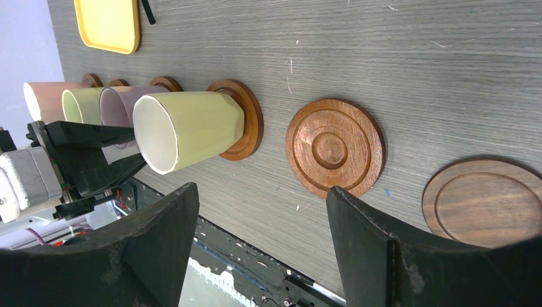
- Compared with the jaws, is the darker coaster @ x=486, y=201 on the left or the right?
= right
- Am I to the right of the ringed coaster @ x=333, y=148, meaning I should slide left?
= No.
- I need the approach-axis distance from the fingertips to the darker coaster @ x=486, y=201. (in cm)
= 3
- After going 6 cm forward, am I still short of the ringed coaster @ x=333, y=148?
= Yes.
